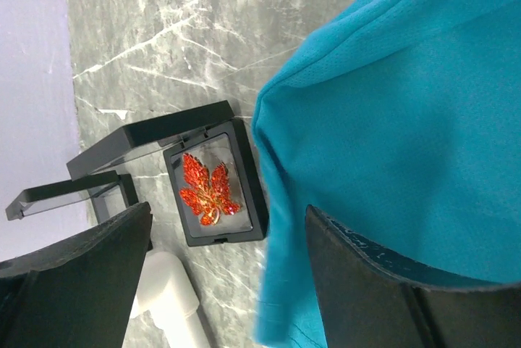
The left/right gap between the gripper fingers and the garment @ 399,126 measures 6.9 cm to the right.
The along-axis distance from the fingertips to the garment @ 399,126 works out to 1.3 cm.
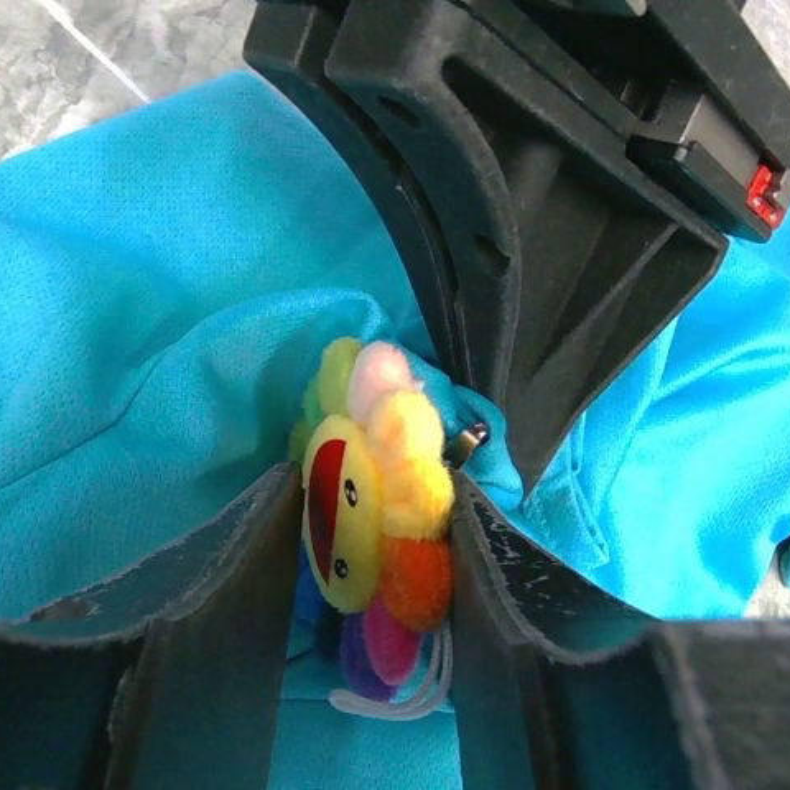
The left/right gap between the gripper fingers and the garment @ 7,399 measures 6.8 cm to the left.
